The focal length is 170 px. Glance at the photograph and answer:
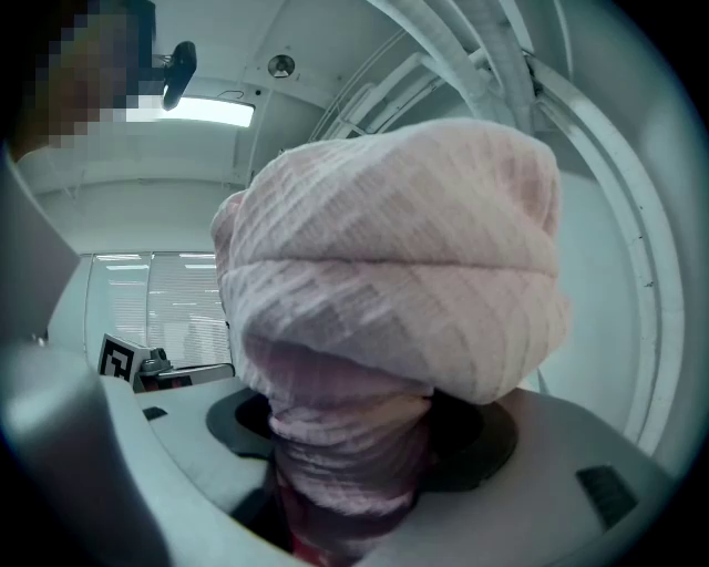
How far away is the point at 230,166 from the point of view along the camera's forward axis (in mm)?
1774

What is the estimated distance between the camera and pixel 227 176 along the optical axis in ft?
6.22

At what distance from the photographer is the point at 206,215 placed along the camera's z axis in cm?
205.0

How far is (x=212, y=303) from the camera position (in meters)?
1.88

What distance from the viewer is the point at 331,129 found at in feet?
4.29

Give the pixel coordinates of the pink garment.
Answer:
(388, 298)

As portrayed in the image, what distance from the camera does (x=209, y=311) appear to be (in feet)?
6.10

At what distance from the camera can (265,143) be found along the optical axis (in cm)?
160.9

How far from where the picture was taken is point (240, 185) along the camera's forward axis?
83.09 inches
